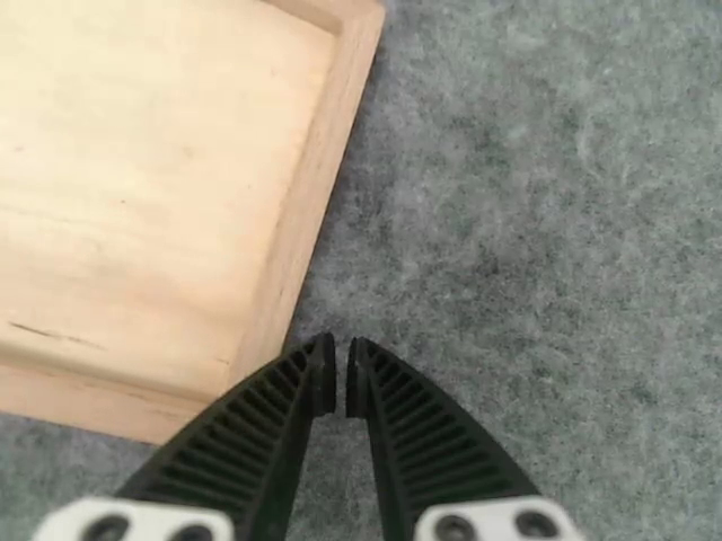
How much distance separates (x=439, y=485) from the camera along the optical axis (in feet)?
0.267

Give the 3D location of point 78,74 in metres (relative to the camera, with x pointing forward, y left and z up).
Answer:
(0.124, 0.071, 0.048)

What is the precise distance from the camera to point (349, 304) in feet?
0.459

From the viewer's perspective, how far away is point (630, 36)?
0.172 meters

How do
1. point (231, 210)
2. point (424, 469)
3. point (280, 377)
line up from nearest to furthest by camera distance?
point (424, 469) → point (280, 377) → point (231, 210)

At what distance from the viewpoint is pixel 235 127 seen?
0.436 ft

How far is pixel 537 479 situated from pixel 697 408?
0.206ft

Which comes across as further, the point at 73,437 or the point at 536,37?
the point at 536,37

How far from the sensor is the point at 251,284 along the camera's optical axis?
0.132 m

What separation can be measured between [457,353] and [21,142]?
0.122 m

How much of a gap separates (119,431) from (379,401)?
63 millimetres

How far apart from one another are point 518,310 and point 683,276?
2.46 inches

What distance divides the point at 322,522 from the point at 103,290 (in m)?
0.080

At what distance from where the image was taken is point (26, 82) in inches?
4.74

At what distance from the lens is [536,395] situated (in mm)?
152

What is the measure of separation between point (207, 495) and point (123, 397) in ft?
0.167

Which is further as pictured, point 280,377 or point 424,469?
point 280,377

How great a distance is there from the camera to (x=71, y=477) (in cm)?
12.1

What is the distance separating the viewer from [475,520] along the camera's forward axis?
2.79 inches

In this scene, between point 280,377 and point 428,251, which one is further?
point 428,251

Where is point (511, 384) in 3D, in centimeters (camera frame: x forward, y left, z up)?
(15.0, -4.1, -3.4)

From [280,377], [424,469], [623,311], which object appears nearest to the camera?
[424,469]

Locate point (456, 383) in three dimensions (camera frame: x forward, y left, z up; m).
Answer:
(0.146, -0.024, -0.032)
